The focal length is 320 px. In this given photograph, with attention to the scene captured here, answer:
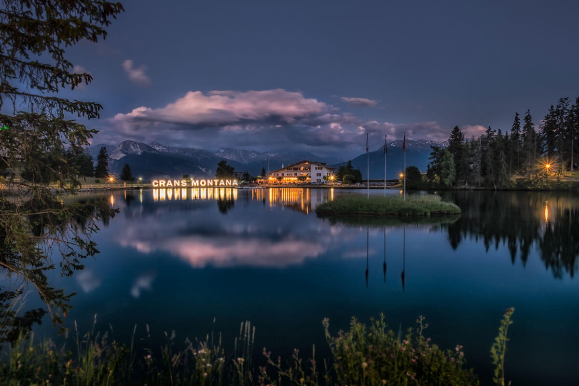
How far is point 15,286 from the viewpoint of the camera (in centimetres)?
1273

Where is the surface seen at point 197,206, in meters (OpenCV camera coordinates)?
(-14.35, 2.14, 49.12)

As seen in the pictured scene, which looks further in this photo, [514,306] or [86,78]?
[514,306]

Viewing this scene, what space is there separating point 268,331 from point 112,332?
4.58 meters

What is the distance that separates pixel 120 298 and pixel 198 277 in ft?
11.2

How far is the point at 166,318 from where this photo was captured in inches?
408

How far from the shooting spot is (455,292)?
1262 cm

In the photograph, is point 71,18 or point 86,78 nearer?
point 71,18

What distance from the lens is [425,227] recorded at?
91.4 ft

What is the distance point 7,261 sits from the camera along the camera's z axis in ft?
26.4

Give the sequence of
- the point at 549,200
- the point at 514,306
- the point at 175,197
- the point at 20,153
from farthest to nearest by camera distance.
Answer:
the point at 175,197
the point at 549,200
the point at 514,306
the point at 20,153

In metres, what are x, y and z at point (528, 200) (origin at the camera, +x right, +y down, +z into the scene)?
(41.11, 1.29, 54.50)

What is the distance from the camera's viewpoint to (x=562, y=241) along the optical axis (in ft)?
70.5

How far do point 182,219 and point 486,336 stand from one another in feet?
103

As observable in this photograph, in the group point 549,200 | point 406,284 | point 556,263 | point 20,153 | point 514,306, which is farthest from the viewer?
point 549,200

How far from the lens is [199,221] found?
110 feet

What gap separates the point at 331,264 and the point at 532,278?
9135 millimetres

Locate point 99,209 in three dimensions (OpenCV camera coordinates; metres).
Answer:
(-4.95, 0.43, 8.25)

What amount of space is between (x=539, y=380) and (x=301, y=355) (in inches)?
207

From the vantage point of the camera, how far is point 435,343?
843cm

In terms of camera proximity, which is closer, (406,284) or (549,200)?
(406,284)

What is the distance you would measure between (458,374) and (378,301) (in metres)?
6.49

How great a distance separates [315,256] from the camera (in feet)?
61.3
